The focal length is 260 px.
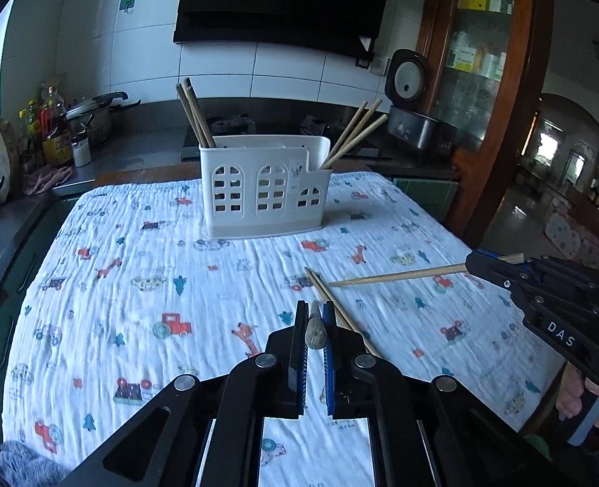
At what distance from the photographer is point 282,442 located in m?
0.178

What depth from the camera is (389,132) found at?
107.2cm

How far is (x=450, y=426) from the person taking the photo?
0.043 m

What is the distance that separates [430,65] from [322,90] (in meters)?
0.619

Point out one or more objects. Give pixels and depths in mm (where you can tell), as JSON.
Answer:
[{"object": "printed white cloth", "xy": [144, 308], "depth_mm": 266}, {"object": "grey rag", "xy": [33, 470]}, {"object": "white utensil holder", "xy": [267, 189], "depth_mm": 360}]

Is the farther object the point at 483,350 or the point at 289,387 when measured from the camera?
the point at 483,350

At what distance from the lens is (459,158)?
101.0cm

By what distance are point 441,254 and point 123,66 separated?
130.8 centimetres

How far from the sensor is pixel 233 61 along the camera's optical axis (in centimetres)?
90.7

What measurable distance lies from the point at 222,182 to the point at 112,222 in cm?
24.4

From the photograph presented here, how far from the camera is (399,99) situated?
3.510 feet

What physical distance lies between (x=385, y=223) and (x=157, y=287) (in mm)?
409

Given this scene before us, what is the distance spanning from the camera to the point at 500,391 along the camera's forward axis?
0.210m

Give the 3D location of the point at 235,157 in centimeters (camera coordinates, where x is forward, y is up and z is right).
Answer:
(31.8, 11.0, -8.4)

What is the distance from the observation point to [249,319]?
28.2 centimetres

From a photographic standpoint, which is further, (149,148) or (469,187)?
(469,187)

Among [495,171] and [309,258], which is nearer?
[309,258]

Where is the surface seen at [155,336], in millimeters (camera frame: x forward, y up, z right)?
(241, -100, -158)
